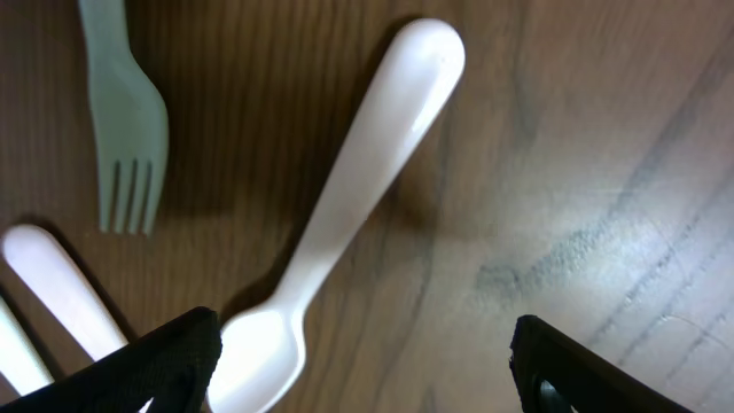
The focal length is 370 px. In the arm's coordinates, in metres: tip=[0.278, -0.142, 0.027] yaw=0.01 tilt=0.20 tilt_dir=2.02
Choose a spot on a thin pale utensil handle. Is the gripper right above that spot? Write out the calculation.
Thin pale utensil handle: pixel (24, 371)
Spot straight below the gripper: (373, 274)
Offset right in the image ≈ -0.146 m
Offset up in the image ≈ -0.050 m
Image right, in the arm's axes = (cos(yaw), sin(yaw)) = (cos(0.01), sin(0.01)) = (1.000, 0.010)
Image up, in the arm's axes = (-sin(yaw), cos(yaw)) = (-0.010, 1.000)
Move = offset right * image right + offset up * image up = -0.146 * (1.000, 0.010) + (-0.050) * (-0.010, 1.000) = (-0.145, -0.051) m
Target = tip + move = (0.278, -0.142) + (-0.145, -0.051) = (0.133, -0.193) m
Length of the move = sqrt((-0.145)^2 + (-0.051)^2) = 0.154 m
Lined up (within 0.02 m)? 0.154 >= 0.02, so no
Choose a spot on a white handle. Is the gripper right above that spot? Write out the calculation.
White handle: pixel (421, 67)
Spot straight below the gripper: (373, 274)
Offset right in the image ≈ 0.014 m
Offset up in the image ≈ 0.070 m
Image right, in the arm's axes = (cos(yaw), sin(yaw)) = (cos(0.01), sin(0.01)) = (1.000, 0.010)
Image up, in the arm's axes = (-sin(yaw), cos(yaw)) = (-0.010, 1.000)
Move = offset right * image right + offset up * image up = 0.014 * (1.000, 0.010) + 0.070 * (-0.010, 1.000) = (0.013, 0.070) m
Target = tip + move = (0.278, -0.142) + (0.013, 0.070) = (0.291, -0.072) m
Length of the move = sqrt(0.013^2 + 0.070^2) = 0.071 m
Lined up (within 0.02 m)? 0.071 >= 0.02, so no
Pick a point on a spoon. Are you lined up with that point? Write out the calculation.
Spoon: pixel (260, 363)
Spot straight below the gripper: (373, 274)
Offset right in the image ≈ -0.044 m
Offset up in the image ≈ -0.041 m
Image right, in the arm's axes = (cos(yaw), sin(yaw)) = (cos(0.01), sin(0.01)) = (1.000, 0.010)
Image up, in the arm's axes = (-sin(yaw), cos(yaw)) = (-0.010, 1.000)
Move = offset right * image right + offset up * image up = -0.044 * (1.000, 0.010) + (-0.041) * (-0.010, 1.000) = (-0.044, -0.041) m
Target = tip + move = (0.278, -0.142) + (-0.044, -0.041) = (0.234, -0.183) m
Length of the move = sqrt((-0.044)^2 + (-0.041)^2) = 0.060 m
Lined up (within 0.02 m)? 0.060 >= 0.02, so no
